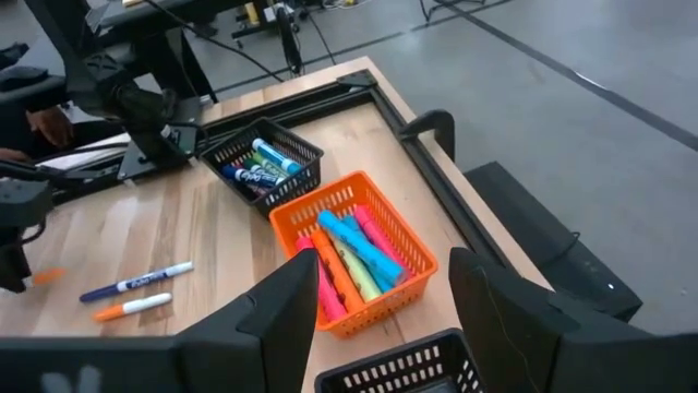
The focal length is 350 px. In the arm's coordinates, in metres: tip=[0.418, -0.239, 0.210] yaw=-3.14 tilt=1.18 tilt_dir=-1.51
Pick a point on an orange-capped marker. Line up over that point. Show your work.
Orange-capped marker: at (120, 310)
Where the gripper would land: below the image
Error right in the image ≈ -0.299 m
Error up in the image ≈ 0.127 m
Image right, in the arm's axes = (cos(yaw), sin(yaw)) = (cos(-3.14), sin(-3.14)) = (-1.000, -0.002)
Image up, in the arm's axes = (-sin(yaw), cos(yaw)) = (0.002, -1.000)
Move = error right × image right + error up × image up = -0.299 × (-1.000, -0.002) + 0.127 × (0.002, -1.000) = (0.299, -0.126) m
New position = tip + move = (0.418, -0.239) + (0.299, -0.126) = (0.717, -0.365) m
Distance to move = √(0.299² + (-0.126)²) = 0.324 m
Already lined up (within 0.02 m)? 0.324 ≥ 0.02, so no
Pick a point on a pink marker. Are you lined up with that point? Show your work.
Pink marker: at (328, 296)
Where the gripper would land: below the image
Error right in the image ≈ -0.062 m
Error up in the image ≈ 0.112 m
Image right, in the arm's axes = (cos(yaw), sin(yaw)) = (cos(-3.14), sin(-3.14)) = (-1.000, -0.002)
Image up, in the arm's axes = (-sin(yaw), cos(yaw)) = (0.002, -1.000)
Move = error right × image right + error up × image up = -0.062 × (-1.000, -0.002) + 0.112 × (0.002, -1.000) = (0.062, -0.112) m
New position = tip + move = (0.418, -0.239) + (0.062, -0.112) = (0.480, -0.351) m
Distance to move = √(0.062² + (-0.112)²) = 0.128 m
Lined up (within 0.02 m)? 0.128 ≥ 0.02, so no
